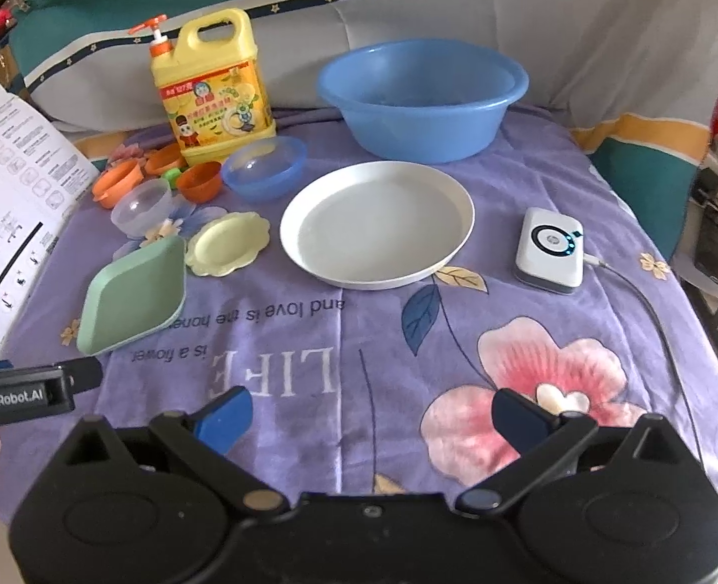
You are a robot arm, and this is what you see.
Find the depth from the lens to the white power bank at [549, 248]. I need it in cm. 29.4
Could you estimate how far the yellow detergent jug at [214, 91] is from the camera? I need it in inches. 16.2
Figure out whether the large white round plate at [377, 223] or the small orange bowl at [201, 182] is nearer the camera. large white round plate
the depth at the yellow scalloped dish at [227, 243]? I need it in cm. 38.0
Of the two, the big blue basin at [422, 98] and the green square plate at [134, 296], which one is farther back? big blue basin
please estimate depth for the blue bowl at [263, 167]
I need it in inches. 17.5
